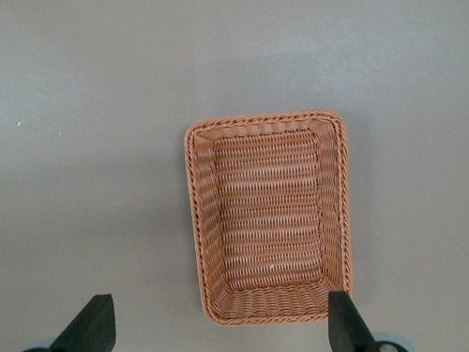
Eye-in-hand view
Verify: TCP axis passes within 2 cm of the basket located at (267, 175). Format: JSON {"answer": false}
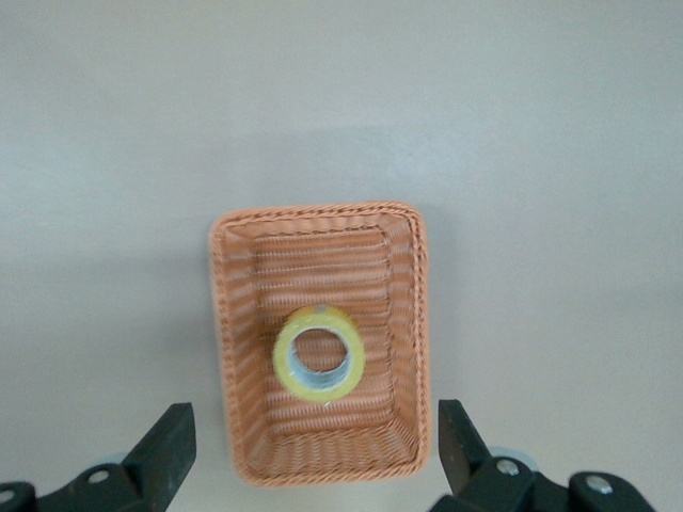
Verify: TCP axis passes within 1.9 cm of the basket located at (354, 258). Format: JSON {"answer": false}
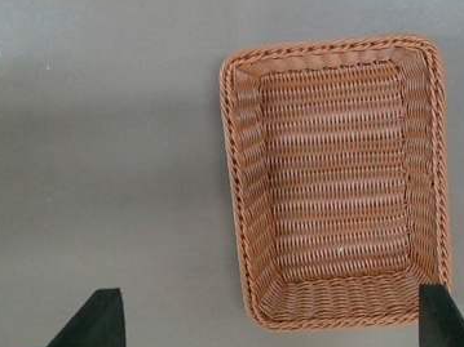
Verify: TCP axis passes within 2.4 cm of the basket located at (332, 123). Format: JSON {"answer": false}
